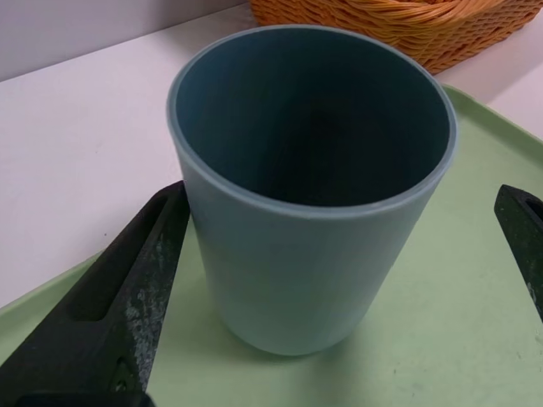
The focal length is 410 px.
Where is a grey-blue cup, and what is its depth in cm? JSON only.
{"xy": [311, 115], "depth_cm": 14.8}
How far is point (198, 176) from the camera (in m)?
0.090
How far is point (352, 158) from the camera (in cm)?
15.5
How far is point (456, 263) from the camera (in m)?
0.205
